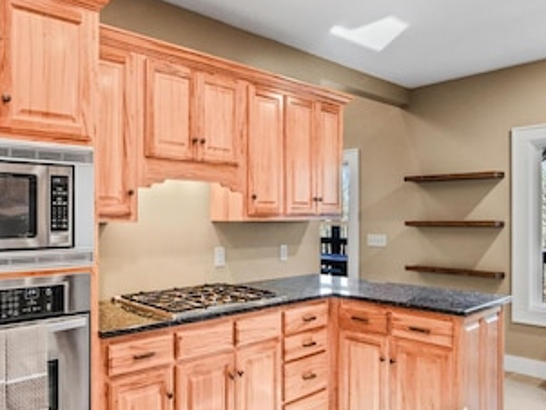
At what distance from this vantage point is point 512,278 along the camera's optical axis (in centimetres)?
496

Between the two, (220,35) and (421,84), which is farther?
(421,84)

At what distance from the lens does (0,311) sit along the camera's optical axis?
1.72m

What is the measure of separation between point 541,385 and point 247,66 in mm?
3734

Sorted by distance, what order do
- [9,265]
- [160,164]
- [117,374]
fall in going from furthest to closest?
[160,164] → [117,374] → [9,265]

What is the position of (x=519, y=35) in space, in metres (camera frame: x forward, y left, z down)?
(4.21, -1.82, -1.28)

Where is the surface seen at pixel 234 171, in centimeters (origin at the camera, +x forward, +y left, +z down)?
(316, 26, -21)

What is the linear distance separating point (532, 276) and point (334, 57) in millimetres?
2660

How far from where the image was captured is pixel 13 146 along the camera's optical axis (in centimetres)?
178

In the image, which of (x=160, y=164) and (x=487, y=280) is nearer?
(x=160, y=164)

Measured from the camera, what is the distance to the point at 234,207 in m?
3.27

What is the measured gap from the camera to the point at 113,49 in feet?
8.19

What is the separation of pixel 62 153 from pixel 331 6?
2188 mm

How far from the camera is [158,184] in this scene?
2822 mm

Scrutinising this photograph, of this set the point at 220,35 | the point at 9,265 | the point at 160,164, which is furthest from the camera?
the point at 220,35

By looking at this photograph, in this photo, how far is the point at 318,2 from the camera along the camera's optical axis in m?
3.33

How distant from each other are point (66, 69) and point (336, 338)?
2361mm

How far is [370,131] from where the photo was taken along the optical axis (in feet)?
19.7

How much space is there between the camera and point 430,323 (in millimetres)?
2986

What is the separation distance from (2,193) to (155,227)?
53.3 inches

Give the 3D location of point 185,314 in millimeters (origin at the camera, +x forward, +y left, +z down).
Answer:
(2432, 449, 553)

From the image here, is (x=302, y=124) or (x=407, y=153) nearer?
(x=302, y=124)

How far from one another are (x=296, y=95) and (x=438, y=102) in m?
2.43
